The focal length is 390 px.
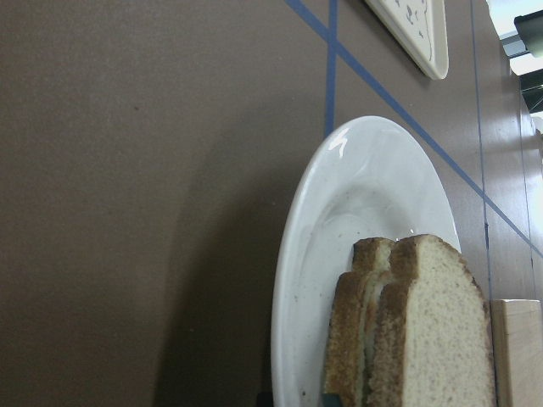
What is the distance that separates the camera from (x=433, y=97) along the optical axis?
1.332 feet

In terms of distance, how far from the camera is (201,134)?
6.21 inches

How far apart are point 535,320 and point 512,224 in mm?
166

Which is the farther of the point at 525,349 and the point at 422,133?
the point at 525,349

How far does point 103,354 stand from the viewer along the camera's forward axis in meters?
0.118

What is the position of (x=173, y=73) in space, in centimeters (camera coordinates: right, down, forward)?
(-3.7, -5.0, 15.0)

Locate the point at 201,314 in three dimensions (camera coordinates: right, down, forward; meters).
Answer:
(-0.026, 0.041, 0.149)

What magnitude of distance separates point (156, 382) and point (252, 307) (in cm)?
5.1

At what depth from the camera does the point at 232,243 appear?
164 mm

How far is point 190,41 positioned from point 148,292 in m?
0.099

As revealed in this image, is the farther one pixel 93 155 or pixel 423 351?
pixel 423 351

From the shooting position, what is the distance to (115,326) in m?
0.122

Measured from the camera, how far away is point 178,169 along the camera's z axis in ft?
0.482

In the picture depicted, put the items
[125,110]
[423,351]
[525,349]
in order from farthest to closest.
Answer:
[525,349] > [423,351] > [125,110]

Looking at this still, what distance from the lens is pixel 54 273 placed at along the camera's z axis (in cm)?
11.0

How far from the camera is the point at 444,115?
1.409 ft

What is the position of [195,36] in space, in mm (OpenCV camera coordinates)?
(-31, -69, 160)

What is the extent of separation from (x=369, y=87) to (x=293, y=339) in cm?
19.3

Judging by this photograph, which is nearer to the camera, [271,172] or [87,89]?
[87,89]

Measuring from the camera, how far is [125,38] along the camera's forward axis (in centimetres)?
13.6

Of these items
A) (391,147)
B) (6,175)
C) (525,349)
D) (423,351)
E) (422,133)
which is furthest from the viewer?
(525,349)

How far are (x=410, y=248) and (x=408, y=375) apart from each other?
0.058m

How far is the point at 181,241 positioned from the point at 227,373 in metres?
0.057
